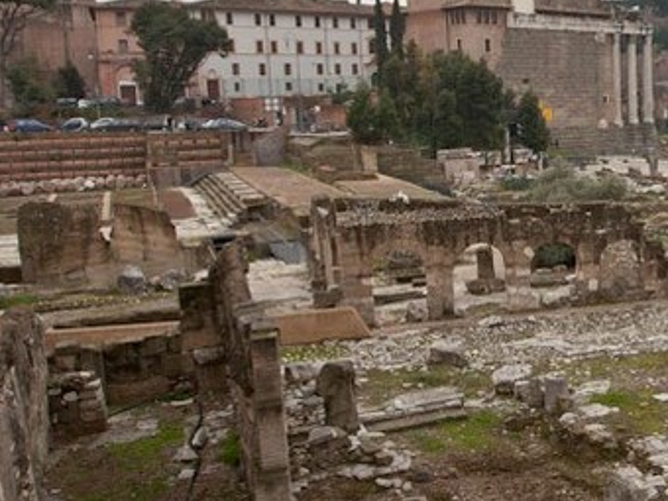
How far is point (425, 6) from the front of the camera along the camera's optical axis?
216 feet

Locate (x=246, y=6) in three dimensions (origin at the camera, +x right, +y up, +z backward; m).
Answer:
(-6.18, 17.13, -68.38)

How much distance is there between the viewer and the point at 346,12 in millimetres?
73553

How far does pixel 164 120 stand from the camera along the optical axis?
50893 mm

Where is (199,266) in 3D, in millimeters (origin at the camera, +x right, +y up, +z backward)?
(-3321, -389, -23673)

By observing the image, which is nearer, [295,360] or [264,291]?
[295,360]

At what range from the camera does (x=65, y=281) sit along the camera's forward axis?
21072 millimetres

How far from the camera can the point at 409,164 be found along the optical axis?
1737 inches

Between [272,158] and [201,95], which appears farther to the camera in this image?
[201,95]

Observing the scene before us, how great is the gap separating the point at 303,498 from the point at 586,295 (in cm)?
1239

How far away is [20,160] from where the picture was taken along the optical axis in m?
43.9

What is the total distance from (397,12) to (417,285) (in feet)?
127

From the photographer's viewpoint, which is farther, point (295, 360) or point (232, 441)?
point (295, 360)

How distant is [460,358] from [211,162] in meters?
32.2

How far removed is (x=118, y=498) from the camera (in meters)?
10.9

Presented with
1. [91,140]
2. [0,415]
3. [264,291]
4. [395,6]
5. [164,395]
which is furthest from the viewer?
[395,6]

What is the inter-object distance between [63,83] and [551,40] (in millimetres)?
33073

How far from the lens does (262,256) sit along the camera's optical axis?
1060 inches

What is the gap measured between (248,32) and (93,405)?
191 feet

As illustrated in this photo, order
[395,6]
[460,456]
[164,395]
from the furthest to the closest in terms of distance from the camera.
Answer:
[395,6]
[164,395]
[460,456]

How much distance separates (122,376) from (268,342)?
635 centimetres

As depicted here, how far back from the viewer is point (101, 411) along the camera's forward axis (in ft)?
44.0

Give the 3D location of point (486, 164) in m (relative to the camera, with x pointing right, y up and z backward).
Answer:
(7.35, 4.17, -47.34)
